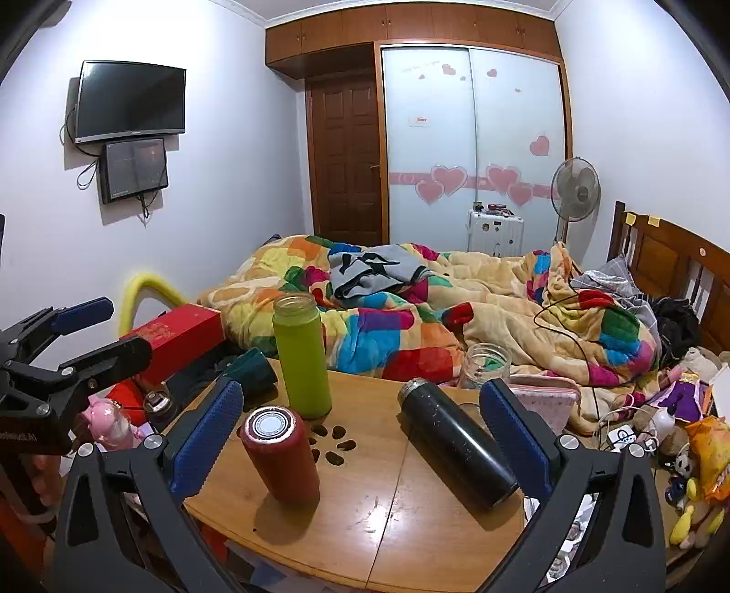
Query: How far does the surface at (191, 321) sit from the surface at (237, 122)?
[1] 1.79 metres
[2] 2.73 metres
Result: 1
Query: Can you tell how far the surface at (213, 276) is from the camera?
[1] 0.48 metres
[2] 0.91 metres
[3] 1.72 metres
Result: 3
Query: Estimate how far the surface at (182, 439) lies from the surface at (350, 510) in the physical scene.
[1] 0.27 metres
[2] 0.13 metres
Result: 1
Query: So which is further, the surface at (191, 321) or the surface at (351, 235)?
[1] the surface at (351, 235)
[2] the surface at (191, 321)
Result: 1
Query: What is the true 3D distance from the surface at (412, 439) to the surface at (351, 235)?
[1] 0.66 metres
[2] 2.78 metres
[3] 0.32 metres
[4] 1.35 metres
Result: 2
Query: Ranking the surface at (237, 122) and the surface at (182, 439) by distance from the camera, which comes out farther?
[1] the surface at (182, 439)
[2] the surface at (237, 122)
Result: 2
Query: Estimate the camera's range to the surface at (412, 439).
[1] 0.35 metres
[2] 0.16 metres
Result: 1
